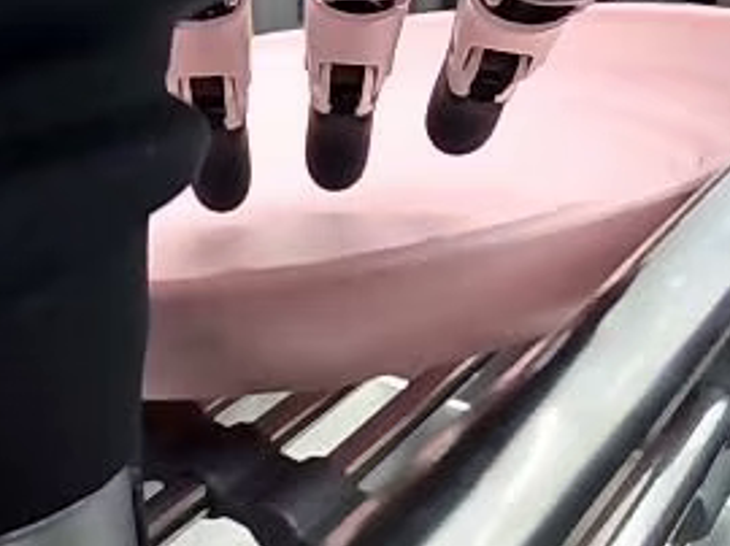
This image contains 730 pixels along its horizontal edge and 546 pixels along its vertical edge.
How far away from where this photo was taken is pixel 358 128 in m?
0.182

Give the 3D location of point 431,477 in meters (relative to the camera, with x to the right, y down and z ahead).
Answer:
(0.005, 0.017, 0.067)

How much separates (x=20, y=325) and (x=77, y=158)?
0.46 inches

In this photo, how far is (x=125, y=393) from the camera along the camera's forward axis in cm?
6.2

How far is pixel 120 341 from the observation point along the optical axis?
2.33 inches

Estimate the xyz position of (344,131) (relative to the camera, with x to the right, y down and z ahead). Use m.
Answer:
(-0.005, -0.029, 0.181)

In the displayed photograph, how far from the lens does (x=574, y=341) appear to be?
0.084 m

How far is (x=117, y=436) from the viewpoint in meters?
0.061

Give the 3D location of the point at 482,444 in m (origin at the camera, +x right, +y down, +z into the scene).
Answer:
(0.010, 0.015, 0.070)

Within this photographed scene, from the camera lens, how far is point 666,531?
0.115m

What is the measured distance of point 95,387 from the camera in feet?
0.192

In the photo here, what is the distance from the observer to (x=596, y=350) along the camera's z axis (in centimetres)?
8.4

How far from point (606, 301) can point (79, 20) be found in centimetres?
6.1

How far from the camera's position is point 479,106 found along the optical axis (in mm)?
166
